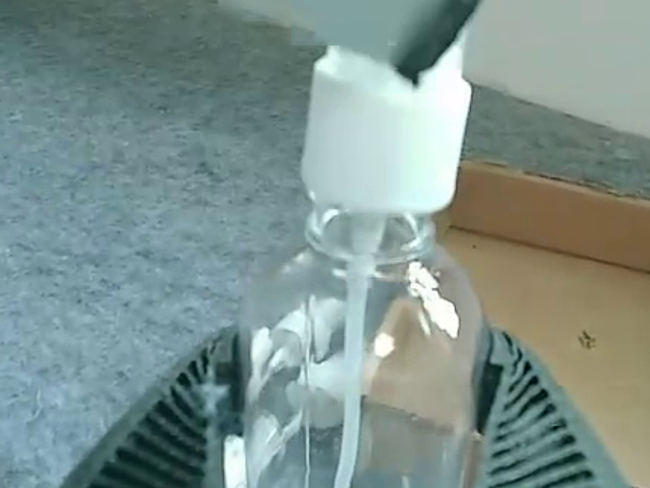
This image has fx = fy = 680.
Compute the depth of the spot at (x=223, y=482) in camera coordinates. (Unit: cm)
It's 9.6 cm away.
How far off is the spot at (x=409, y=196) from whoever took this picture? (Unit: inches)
4.0 in from the camera.
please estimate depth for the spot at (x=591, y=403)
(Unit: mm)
The spot at (x=591, y=403) sits about 272 mm away.
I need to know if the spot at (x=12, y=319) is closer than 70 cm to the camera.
yes
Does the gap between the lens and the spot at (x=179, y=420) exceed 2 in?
yes
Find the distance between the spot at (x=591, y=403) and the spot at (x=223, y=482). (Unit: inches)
About 8.5 in apart.
